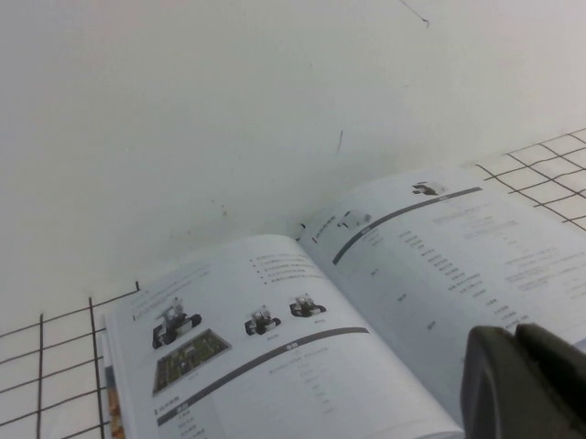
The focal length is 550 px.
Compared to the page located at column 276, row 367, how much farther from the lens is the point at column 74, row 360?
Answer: About 10.1 cm
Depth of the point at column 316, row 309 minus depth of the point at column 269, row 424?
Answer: About 9.1 cm
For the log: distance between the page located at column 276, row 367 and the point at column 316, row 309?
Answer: About 7.1 cm
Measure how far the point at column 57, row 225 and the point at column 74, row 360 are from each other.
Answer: About 12.4 cm
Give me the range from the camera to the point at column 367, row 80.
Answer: About 56.8 cm
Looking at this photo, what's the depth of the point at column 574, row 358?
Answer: About 9.4 cm
